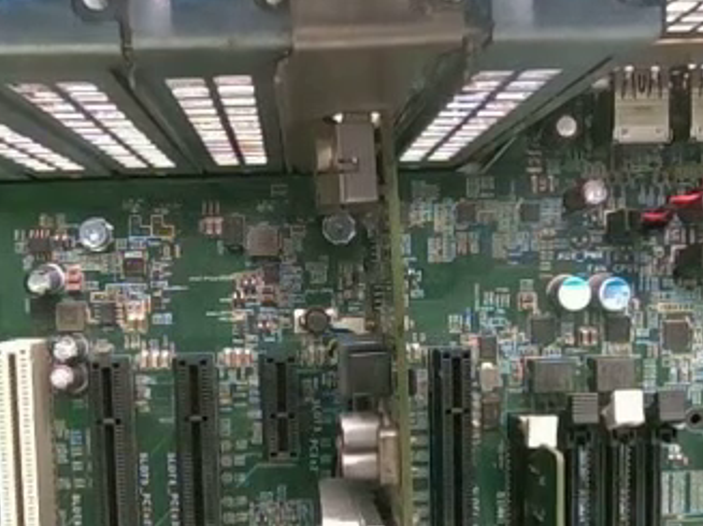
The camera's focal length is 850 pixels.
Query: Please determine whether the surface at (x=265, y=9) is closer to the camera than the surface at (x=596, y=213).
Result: yep
